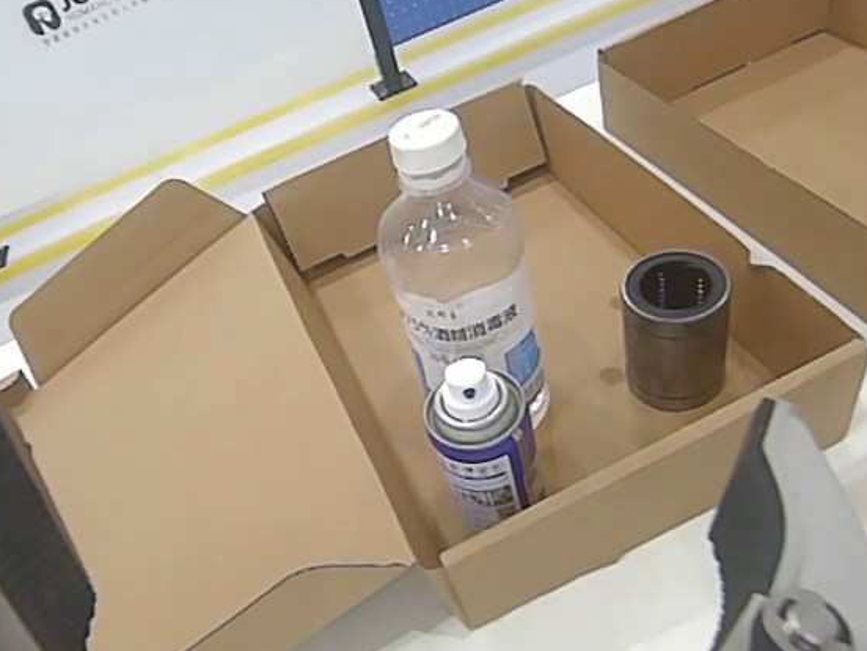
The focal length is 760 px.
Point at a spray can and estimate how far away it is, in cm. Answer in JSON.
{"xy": [481, 448], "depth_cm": 30.6}
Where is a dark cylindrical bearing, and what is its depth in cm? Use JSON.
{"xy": [673, 324], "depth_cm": 35.1}
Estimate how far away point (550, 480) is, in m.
0.388
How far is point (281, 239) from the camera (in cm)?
54.1
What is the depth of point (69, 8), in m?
2.133
